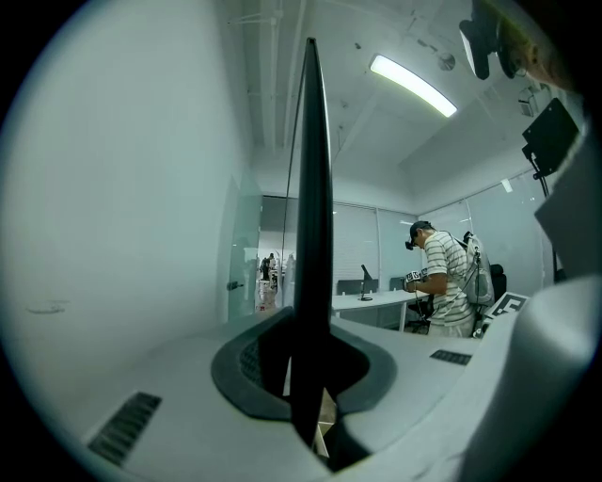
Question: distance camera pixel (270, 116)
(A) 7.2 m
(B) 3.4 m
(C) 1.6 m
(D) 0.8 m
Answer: (C) 1.6 m

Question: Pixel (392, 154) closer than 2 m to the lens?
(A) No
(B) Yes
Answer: (A) No

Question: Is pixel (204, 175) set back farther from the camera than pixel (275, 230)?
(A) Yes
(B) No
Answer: (B) No

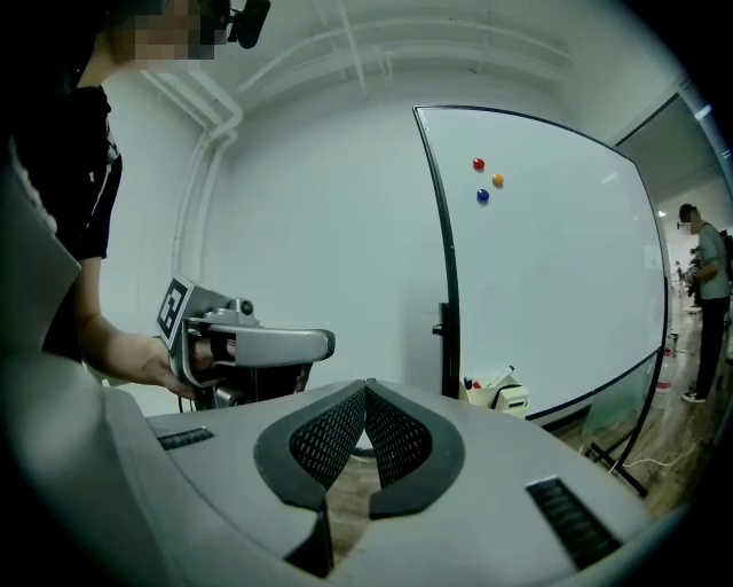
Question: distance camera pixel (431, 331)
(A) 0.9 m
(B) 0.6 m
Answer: (A) 0.9 m

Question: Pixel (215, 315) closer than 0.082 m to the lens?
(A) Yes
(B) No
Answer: (B) No

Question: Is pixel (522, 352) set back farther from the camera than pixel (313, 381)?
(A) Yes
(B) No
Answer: (B) No

